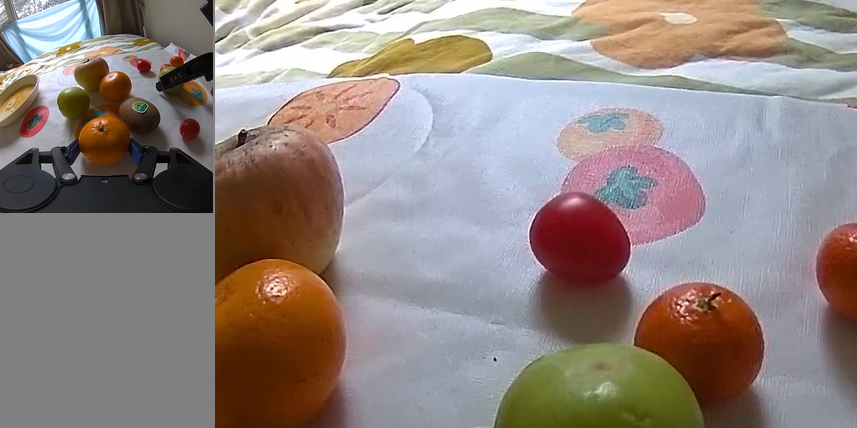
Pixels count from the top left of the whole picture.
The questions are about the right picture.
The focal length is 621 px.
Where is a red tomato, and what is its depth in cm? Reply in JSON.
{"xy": [578, 238], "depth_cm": 20.7}
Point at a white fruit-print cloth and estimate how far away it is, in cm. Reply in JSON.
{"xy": [462, 185], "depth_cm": 26.3}
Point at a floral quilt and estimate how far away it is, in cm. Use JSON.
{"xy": [585, 4], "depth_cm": 82.1}
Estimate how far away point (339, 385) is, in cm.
19.6
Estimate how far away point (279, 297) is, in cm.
16.5
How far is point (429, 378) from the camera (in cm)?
19.6
